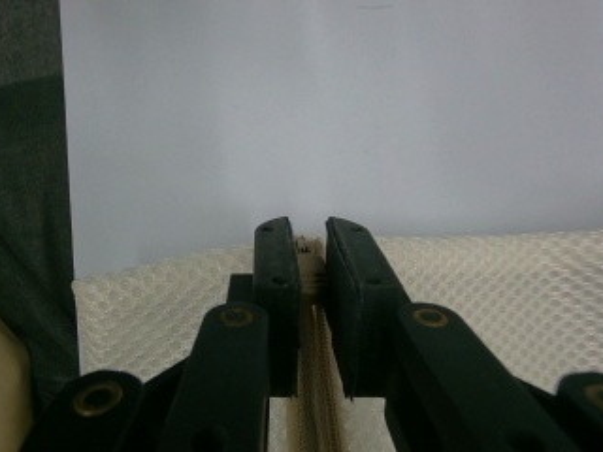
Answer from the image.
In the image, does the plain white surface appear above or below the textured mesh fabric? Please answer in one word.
Above
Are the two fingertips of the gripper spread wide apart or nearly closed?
Nearly closed
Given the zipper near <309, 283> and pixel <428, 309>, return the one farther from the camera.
The zipper near <309, 283>
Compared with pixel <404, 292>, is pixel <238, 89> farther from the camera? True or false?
True
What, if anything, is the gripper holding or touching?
The gripper is holding the beige slider or pull of a zipper.
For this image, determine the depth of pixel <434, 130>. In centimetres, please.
15.3 cm
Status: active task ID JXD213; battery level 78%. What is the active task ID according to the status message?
JXD213
